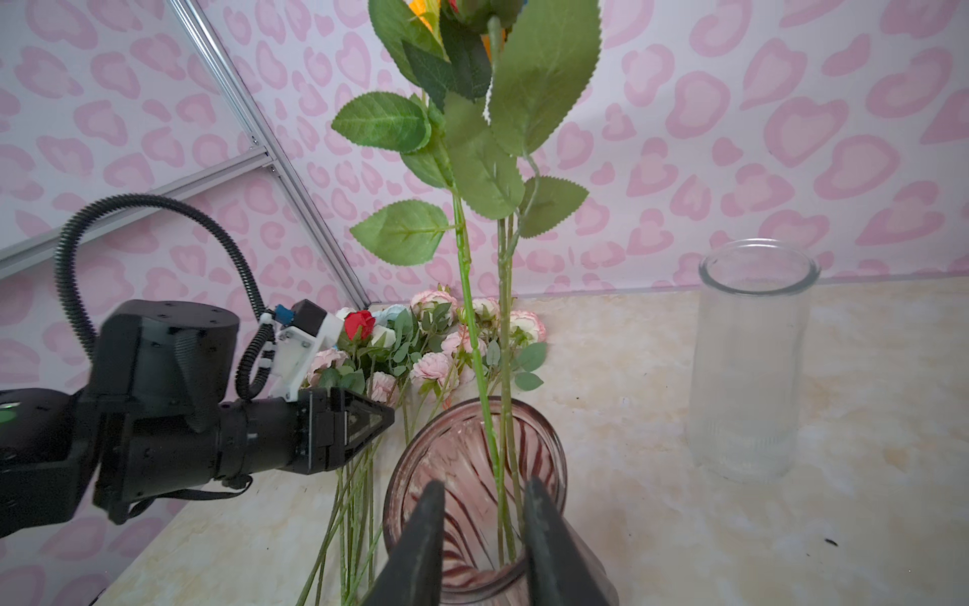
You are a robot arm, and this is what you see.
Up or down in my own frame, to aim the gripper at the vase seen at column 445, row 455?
In the gripper frame, the vertical direction toward the vase seen at column 445, row 455 is down.
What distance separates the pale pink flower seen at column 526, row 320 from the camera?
The pale pink flower seen at column 526, row 320 has a depth from the camera of 53.4 cm.
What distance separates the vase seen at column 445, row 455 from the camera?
The vase seen at column 445, row 455 has a depth from the camera of 20.0 cm.
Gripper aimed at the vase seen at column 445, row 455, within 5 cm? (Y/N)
N
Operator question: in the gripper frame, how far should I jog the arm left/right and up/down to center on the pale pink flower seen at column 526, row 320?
The sideways and vertical offset from the gripper's axis to the pale pink flower seen at column 526, row 320 is 7.7 cm right and 17.4 cm down.
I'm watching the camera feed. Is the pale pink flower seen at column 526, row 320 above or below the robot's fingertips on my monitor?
The pale pink flower seen at column 526, row 320 appears above the robot's fingertips in the shot.
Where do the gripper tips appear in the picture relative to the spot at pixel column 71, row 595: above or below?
In the picture, the gripper tips are above the spot at pixel column 71, row 595.
